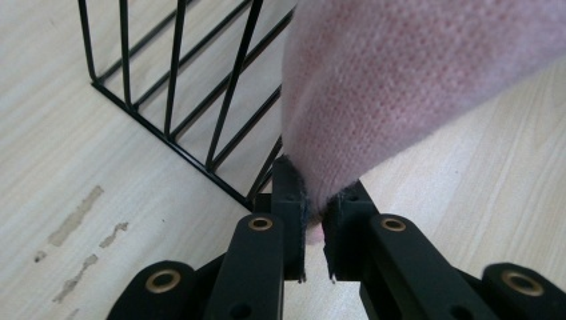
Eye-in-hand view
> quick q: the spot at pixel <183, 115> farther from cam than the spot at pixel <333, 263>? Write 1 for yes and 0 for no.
1
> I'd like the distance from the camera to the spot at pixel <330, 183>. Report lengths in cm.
around 8.5 cm
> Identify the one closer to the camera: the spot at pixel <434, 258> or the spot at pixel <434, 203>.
the spot at pixel <434, 258>
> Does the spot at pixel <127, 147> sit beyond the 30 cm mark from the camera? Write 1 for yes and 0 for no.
0
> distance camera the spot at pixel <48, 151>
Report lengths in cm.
around 17.6 cm
